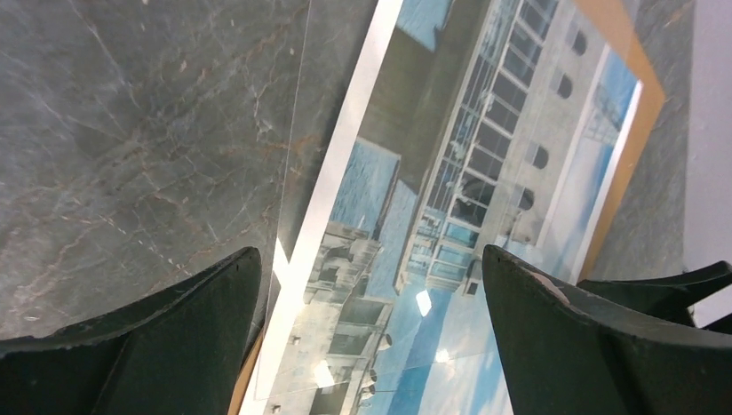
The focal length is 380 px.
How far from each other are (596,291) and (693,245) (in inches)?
12.21

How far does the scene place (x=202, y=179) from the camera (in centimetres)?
17.8

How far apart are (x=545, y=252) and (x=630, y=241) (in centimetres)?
17.0

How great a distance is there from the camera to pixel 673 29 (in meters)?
0.387

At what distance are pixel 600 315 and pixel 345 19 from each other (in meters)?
0.180

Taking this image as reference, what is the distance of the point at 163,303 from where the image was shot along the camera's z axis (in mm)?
91

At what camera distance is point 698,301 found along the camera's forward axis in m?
0.331

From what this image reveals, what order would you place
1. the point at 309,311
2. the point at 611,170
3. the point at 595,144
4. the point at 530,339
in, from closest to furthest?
the point at 530,339 → the point at 309,311 → the point at 595,144 → the point at 611,170

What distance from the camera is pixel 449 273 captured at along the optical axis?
0.890ft

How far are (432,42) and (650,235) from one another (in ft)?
1.326

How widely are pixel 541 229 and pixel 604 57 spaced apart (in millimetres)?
158

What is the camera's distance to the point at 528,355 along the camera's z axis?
0.341 ft

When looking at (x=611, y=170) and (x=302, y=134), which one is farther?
(x=611, y=170)

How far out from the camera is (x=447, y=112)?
0.244 metres

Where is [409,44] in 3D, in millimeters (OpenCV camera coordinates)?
(25, -94, 221)

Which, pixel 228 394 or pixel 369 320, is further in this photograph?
pixel 369 320

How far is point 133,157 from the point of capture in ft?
0.532

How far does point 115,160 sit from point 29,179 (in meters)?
0.028

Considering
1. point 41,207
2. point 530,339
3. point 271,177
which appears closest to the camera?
point 530,339

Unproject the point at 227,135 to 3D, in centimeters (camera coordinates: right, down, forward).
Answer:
(-6.4, -3.4, 18.0)

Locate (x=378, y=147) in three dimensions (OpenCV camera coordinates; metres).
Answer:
(0.008, -0.035, 0.224)

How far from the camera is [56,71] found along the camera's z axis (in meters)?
0.144

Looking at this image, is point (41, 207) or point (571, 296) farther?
point (41, 207)
